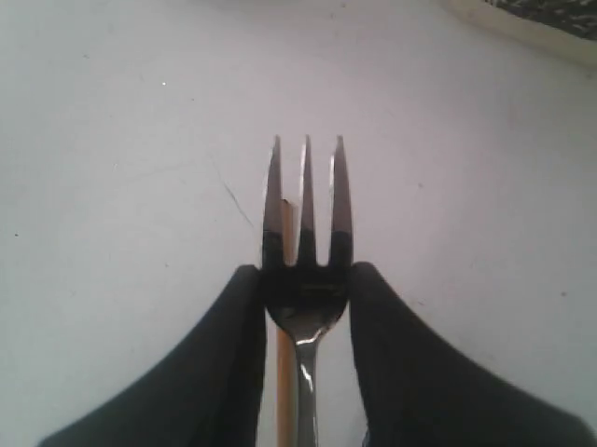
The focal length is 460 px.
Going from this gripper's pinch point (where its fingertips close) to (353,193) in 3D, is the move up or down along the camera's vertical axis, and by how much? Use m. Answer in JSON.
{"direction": "up", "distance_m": 0.040}

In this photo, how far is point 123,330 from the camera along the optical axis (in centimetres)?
23.9

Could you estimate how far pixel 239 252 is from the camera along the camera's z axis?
0.24 metres

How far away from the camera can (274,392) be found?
0.740 ft

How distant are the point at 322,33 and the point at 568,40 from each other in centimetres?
12.3

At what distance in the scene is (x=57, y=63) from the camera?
26.5cm

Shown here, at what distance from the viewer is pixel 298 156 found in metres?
0.24

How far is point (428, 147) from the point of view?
0.24 m

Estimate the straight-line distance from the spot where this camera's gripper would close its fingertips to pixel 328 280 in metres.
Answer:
0.02

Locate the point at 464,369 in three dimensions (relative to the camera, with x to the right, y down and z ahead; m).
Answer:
(0.026, 0.026, 0.072)

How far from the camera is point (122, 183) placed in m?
0.25

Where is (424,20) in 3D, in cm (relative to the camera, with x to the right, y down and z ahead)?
(6.9, -9.9, 24.9)

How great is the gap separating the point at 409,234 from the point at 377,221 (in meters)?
0.02

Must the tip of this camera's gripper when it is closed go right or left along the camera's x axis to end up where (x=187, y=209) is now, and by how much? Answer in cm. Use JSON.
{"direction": "left", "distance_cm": 6.0}

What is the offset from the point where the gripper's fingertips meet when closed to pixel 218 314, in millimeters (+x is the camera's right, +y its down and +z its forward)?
(-20, -8, -13)

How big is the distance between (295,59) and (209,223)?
0.332 ft

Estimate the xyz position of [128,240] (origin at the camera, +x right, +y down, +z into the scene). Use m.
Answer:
(-0.090, 0.019, 0.246)

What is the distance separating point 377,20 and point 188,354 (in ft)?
0.71

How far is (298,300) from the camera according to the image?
0.425ft

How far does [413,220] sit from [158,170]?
138mm

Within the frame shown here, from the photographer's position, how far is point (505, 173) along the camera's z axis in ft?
0.77

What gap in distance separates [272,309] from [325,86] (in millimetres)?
153
